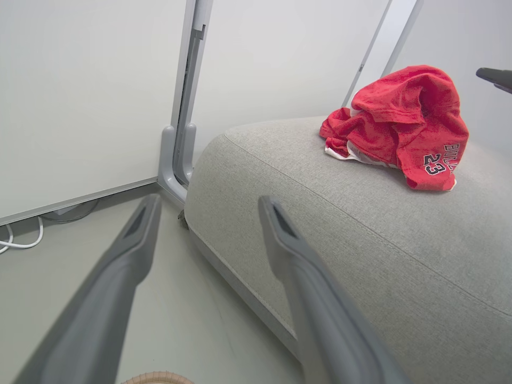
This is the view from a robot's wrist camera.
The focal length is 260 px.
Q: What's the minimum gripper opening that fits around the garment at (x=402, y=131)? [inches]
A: Probably around 6.9 inches.
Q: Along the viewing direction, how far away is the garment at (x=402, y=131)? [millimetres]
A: 379 millimetres.
